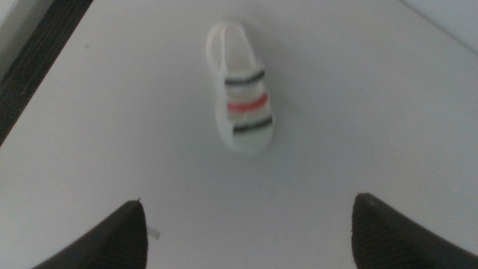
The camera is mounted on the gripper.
Input: A lid slides in horizontally and hides the dark strip only after hiding the shoe. From which side of the image does it enter: right or left?
Output: Right.
Input: Coming at the dark strip from the side nearest the gripper: is that from the left or right in the image?
Output: Right.
